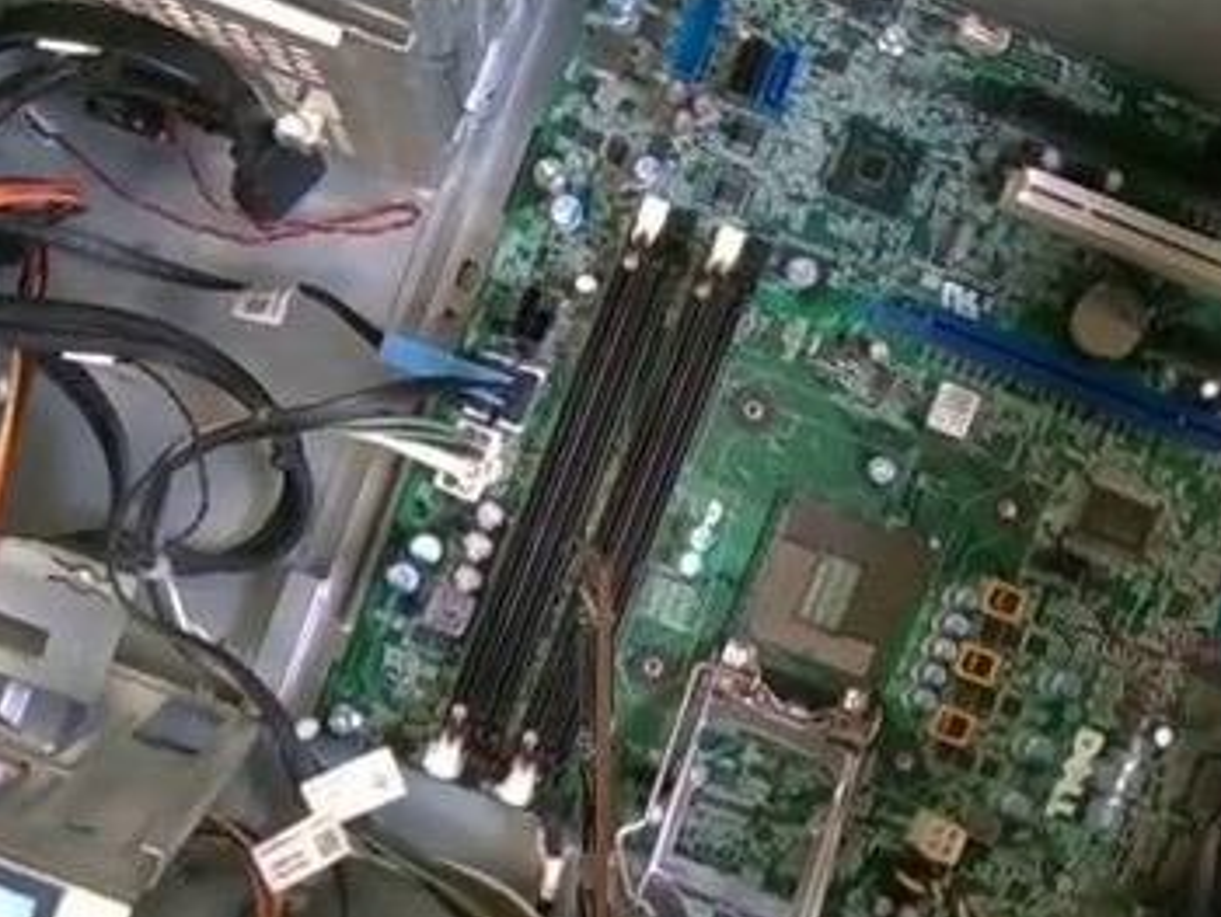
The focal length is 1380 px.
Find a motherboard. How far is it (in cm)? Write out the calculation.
Position in the image: (940, 360)
Endpoints: (711, 916), (1052, 43)
Span in pixels = sqrt((1052 - 711)^2 + (916 - 43)^2) = 937 px
Physical span ≈ 24.9 cm
Distance = focal length * physical span / span in pixels = 1380 * 24.9 / 937 = 36.7 cm
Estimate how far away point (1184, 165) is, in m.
0.364
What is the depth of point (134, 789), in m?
0.284
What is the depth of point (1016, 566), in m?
0.377
